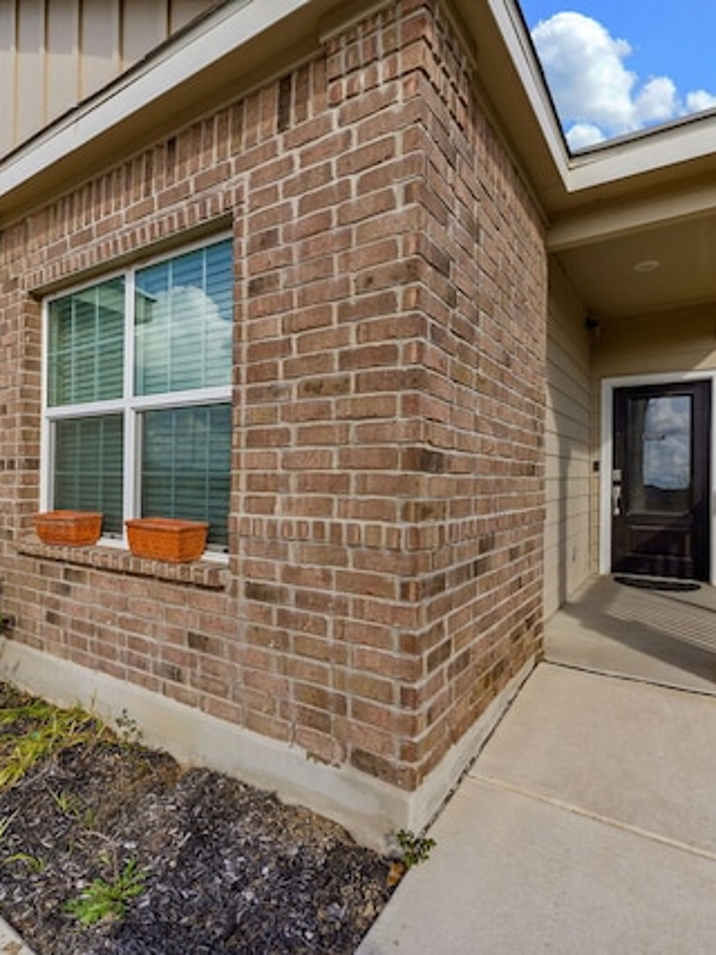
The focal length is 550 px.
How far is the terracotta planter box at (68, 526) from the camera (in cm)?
309.0
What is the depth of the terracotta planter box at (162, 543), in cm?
259.5
